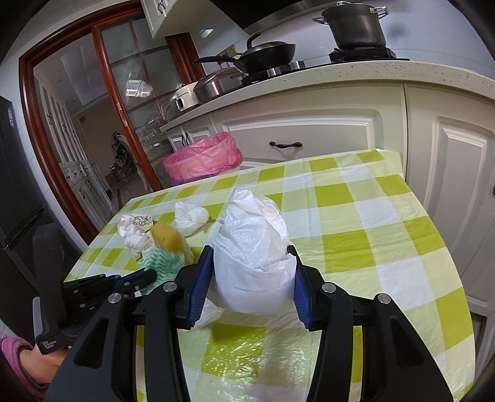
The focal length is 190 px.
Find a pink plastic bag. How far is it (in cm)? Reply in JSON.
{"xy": [215, 154], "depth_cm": 50.9}
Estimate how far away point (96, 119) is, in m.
3.54
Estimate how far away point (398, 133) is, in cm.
29.0
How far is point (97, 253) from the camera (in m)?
0.38
